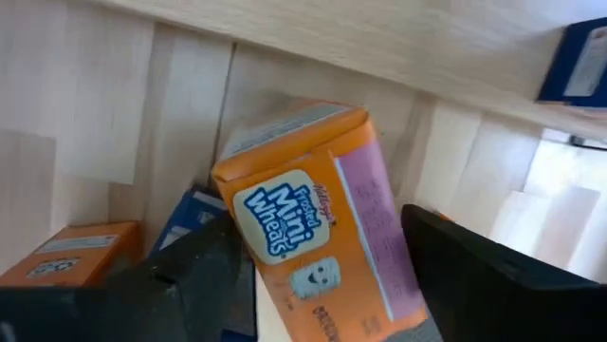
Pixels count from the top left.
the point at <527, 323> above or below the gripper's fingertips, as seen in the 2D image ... below
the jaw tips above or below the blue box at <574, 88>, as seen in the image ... below
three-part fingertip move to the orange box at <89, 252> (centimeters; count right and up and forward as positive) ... [-12, -4, 4]
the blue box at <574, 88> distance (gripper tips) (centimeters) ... 14
